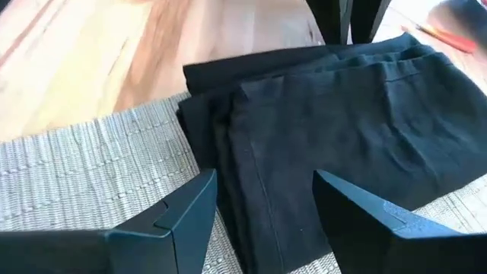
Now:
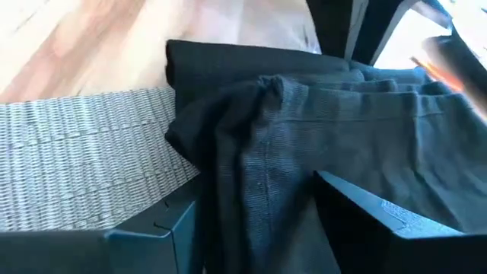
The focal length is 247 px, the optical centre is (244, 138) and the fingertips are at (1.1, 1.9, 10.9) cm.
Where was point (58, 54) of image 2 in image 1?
[135, 83]
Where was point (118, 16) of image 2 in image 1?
[168, 49]
